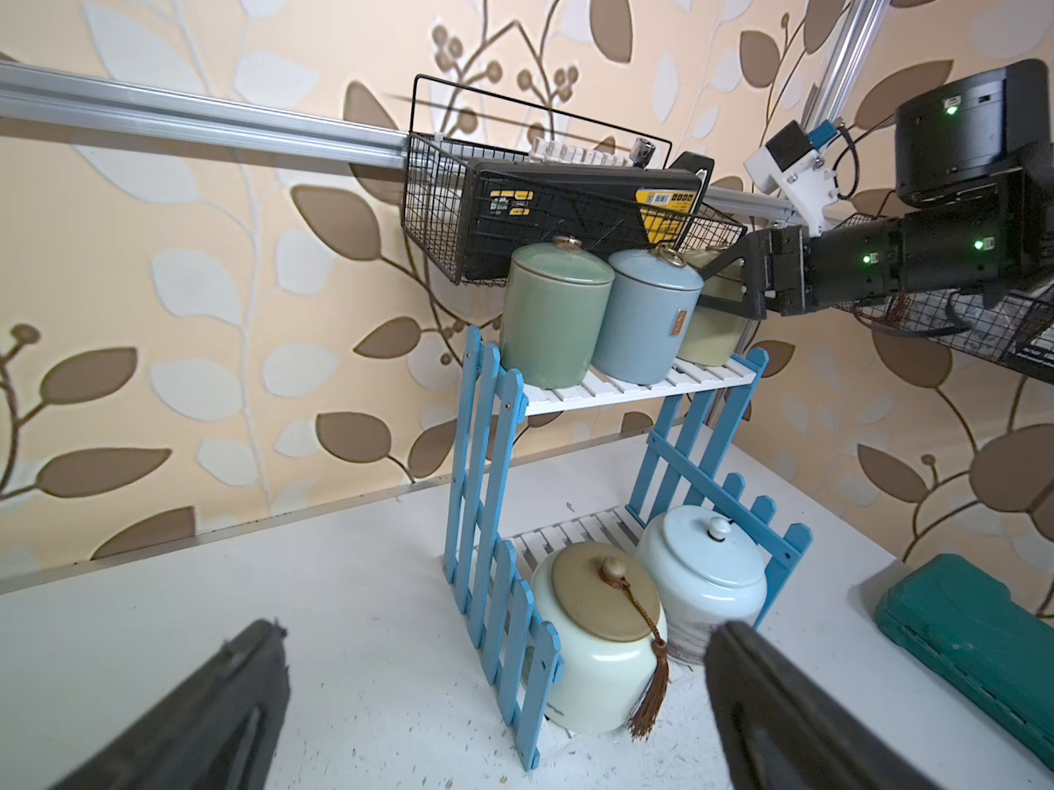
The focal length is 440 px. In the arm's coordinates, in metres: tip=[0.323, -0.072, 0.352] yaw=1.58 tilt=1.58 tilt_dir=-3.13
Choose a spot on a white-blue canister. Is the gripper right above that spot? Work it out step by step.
White-blue canister: at (657, 286)
Spot straight below the gripper: below the picture
Error right in the picture ≈ 0.121 m
Error up in the picture ≈ 0.276 m
Picture right, in the arm's axes = (cos(yaw), sin(yaw)) = (cos(1.58), sin(1.58)) = (-0.009, 1.000)
Picture up, in the arm's axes = (-sin(yaw), cos(yaw)) = (-1.000, -0.009)
Move = error right · picture right + error up · picture up = 0.121 · (-0.009, 1.000) + 0.276 · (-1.000, -0.009) = (-0.277, 0.119) m
New position = tip + move = (0.323, -0.072) + (-0.277, 0.119) = (0.046, 0.047) m
Distance to move = √((-0.277)² + 0.119²) = 0.301 m
Lined up (within 0.02 m)? 0.301 ≥ 0.02, so no
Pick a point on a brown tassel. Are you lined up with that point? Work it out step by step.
Brown tassel: at (644, 717)
Spot straight below the gripper: below the picture
Error right in the picture ≈ 0.164 m
Error up in the picture ≈ 0.159 m
Picture right, in the arm's axes = (cos(yaw), sin(yaw)) = (cos(1.58), sin(1.58)) = (-0.009, 1.000)
Picture up, in the arm's axes = (-sin(yaw), cos(yaw)) = (-1.000, -0.009)
Move = error right · picture right + error up · picture up = 0.164 · (-0.009, 1.000) + 0.159 · (-1.000, -0.009) = (-0.160, 0.163) m
New position = tip + move = (0.323, -0.072) + (-0.160, 0.163) = (0.163, 0.091) m
Distance to move = √((-0.160)² + 0.163²) = 0.228 m
Lined up (within 0.02 m)? 0.228 ≥ 0.02, so no
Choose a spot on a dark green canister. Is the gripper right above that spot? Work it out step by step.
Dark green canister: at (561, 281)
Spot straight below the gripper: below the picture
Error right in the picture ≈ 0.040 m
Error up in the picture ≈ 0.245 m
Picture right, in the arm's axes = (cos(yaw), sin(yaw)) = (cos(1.58), sin(1.58)) = (-0.009, 1.000)
Picture up, in the arm's axes = (-sin(yaw), cos(yaw)) = (-1.000, -0.009)
Move = error right · picture right + error up · picture up = 0.040 · (-0.009, 1.000) + 0.245 · (-1.000, -0.009) = (-0.245, 0.038) m
New position = tip + move = (0.323, -0.072) + (-0.245, 0.038) = (0.078, -0.034) m
Distance to move = √((-0.245)² + 0.038²) = 0.248 m
Lined up (within 0.02 m)? 0.248 ≥ 0.02, so no
